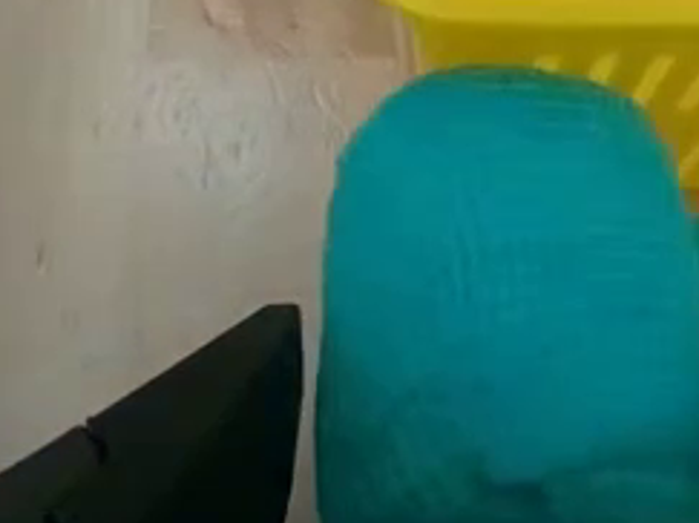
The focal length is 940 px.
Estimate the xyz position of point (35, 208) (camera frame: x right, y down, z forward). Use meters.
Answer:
(-0.049, -0.009, 0.152)

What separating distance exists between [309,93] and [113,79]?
0.111ft

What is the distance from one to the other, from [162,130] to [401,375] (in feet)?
0.267

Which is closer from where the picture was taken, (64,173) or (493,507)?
(493,507)

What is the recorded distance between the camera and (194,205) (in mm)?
152

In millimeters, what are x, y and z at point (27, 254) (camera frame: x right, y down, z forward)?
(-48, -1, 148)

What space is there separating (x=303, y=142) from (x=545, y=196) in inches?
2.65

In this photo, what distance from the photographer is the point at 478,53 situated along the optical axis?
111 millimetres

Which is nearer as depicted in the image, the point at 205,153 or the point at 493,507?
the point at 493,507

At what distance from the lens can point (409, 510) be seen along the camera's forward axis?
0.090m

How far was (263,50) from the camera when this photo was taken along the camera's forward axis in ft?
0.548

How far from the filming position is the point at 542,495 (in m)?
0.086

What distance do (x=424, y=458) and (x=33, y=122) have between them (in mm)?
101

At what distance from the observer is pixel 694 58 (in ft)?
0.363

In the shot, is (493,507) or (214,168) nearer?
(493,507)

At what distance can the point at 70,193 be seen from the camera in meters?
0.153

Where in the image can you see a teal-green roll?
(522, 317)

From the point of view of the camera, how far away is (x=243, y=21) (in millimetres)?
171
